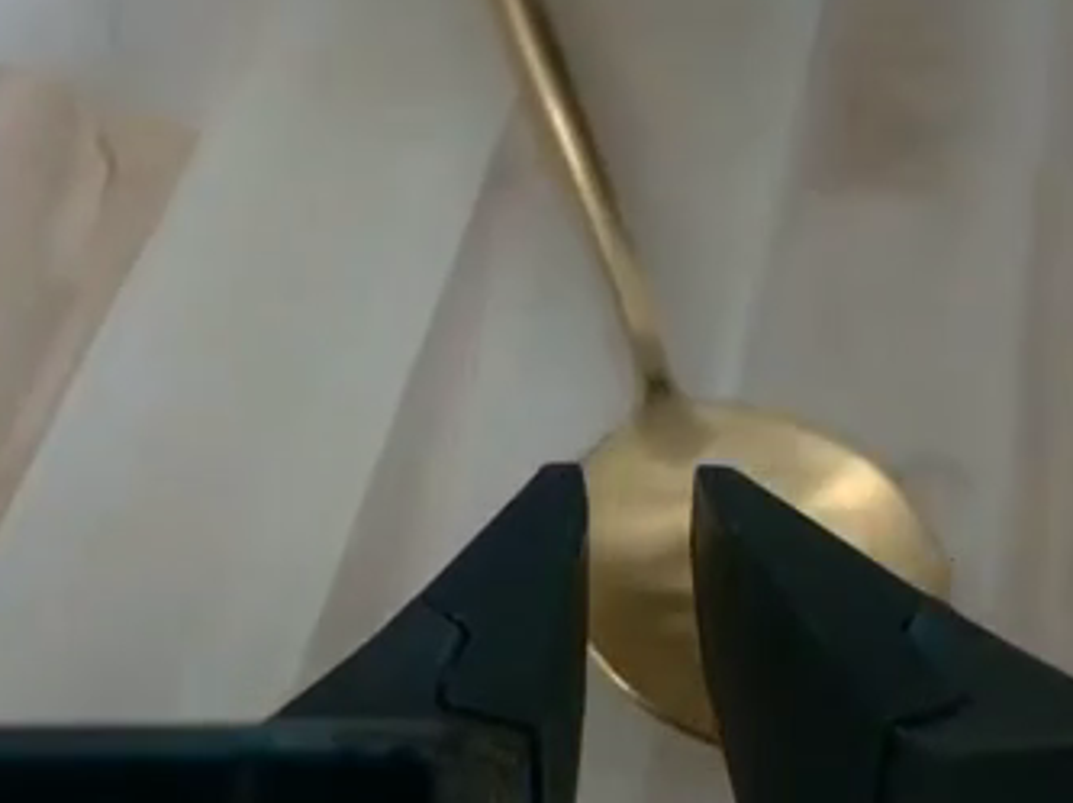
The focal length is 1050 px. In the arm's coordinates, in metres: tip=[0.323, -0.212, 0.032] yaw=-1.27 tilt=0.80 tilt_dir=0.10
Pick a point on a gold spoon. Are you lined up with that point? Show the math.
Gold spoon: pixel (684, 433)
Going straight down, the gripper lands at: (565, 581)
Error right in the image ≈ 0.018 m
Error up in the image ≈ 0.021 m
Image right, in the arm's axes = (cos(yaw), sin(yaw)) = (cos(-1.27), sin(-1.27)) = (0.296, -0.955)
Image up, in the arm's axes = (-sin(yaw), cos(yaw)) = (0.955, 0.296)
Move = error right × image right + error up × image up = 0.018 × (0.296, -0.955) + 0.021 × (0.955, 0.296) = (0.025, -0.011) m
New position = tip + move = (0.323, -0.212) + (0.025, -0.011) = (0.348, -0.223) m
Length of the move = √(0.025² + (-0.011)²) = 0.027 m
Lined up (within 0.02 m)? 0.027 ≥ 0.02, so no
